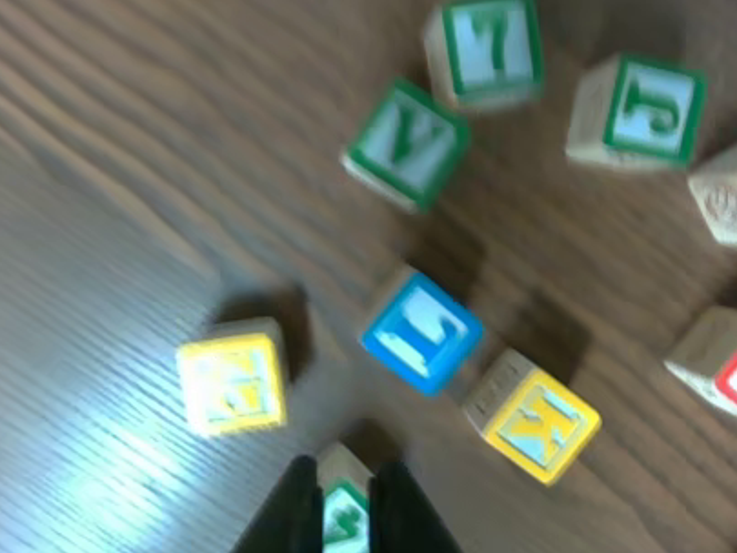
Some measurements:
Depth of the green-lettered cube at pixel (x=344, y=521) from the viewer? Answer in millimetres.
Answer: 198 millimeters.
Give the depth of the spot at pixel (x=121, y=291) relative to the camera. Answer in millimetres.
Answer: 214 millimeters.
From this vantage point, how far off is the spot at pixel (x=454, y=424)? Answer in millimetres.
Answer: 230 millimeters.
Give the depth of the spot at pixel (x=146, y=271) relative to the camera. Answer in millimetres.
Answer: 214 millimeters.
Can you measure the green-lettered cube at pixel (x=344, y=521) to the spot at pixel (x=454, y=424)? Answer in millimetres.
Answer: 57 millimeters.
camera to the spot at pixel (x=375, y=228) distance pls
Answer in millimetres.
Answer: 220 millimeters.
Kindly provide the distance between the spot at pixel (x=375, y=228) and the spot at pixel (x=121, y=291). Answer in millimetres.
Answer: 97 millimeters.
